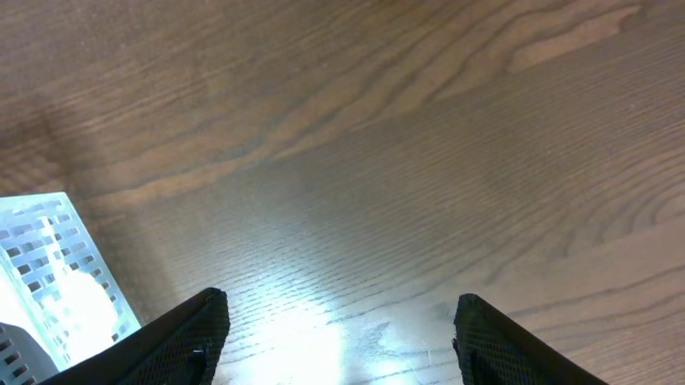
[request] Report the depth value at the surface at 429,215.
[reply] Roughly 31.7 centimetres.
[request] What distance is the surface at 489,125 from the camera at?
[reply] It's roughly 30.7 centimetres from the lens.
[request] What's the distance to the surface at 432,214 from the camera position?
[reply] Close to 31.7 centimetres.
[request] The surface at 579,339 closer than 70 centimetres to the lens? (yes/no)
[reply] yes
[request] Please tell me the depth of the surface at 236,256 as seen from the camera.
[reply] 31.8 centimetres, roughly.
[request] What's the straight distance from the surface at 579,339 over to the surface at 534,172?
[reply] About 17.5 centimetres apart.
